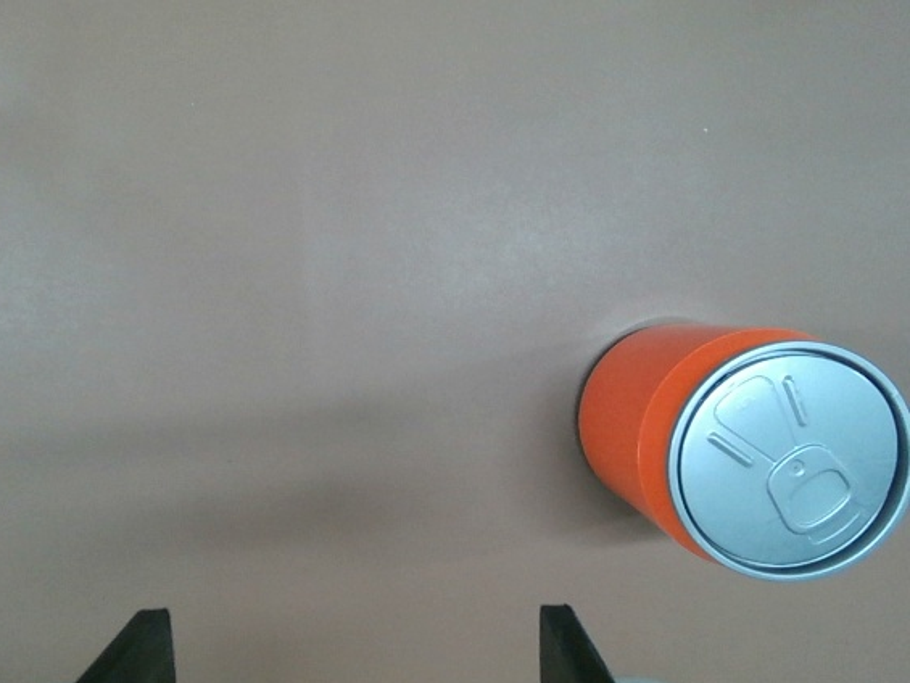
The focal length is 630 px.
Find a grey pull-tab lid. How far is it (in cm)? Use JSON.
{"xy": [790, 442], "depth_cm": 41.7}
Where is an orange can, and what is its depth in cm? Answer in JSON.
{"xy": [754, 438], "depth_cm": 41.7}
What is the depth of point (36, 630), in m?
0.66
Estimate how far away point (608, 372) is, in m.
0.56
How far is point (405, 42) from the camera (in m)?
0.57
